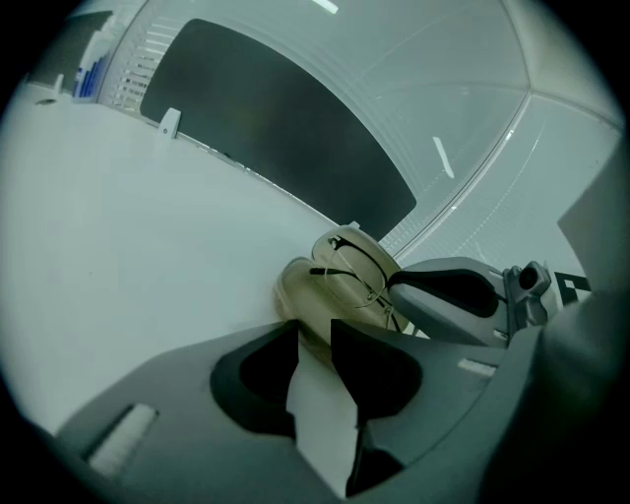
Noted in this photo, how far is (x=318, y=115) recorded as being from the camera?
0.24m

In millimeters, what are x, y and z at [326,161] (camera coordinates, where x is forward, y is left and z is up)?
(310, -27, 204)

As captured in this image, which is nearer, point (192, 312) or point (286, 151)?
point (192, 312)

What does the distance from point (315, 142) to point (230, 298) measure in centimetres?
32.7

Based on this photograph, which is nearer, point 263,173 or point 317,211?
point 263,173

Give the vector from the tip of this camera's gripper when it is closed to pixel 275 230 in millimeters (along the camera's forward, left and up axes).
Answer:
(115, 69, 85)

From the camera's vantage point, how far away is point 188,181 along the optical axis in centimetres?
16.1

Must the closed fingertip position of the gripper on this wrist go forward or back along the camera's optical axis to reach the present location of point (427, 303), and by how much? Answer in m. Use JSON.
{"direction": "back", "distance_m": 0.023}

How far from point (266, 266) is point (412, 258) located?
69.3 centimetres

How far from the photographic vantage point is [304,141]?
271 millimetres

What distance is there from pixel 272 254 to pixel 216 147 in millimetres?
267

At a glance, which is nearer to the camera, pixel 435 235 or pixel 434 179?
pixel 434 179

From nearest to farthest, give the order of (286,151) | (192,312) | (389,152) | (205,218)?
1. (192,312)
2. (205,218)
3. (286,151)
4. (389,152)

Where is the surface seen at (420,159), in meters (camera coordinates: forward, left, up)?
(0.373, -0.340, 0.293)

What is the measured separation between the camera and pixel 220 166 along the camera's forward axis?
23.7cm

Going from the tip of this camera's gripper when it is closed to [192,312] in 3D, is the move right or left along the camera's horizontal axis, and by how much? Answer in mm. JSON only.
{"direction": "left", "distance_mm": 98}

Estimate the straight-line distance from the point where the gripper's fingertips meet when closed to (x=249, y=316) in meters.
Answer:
0.07

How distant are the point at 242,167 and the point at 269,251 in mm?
226

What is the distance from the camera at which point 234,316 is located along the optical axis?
10.8cm

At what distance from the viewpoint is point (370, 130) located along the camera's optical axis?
30.0 centimetres

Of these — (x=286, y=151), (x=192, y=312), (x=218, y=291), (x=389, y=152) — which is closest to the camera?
(x=192, y=312)

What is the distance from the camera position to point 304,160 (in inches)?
11.81

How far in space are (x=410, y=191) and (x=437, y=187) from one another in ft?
0.63

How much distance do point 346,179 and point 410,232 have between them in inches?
16.67

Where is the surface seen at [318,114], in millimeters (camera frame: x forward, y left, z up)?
(239, -8, 277)

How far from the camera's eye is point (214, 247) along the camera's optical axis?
0.14 meters

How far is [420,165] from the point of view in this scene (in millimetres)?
387
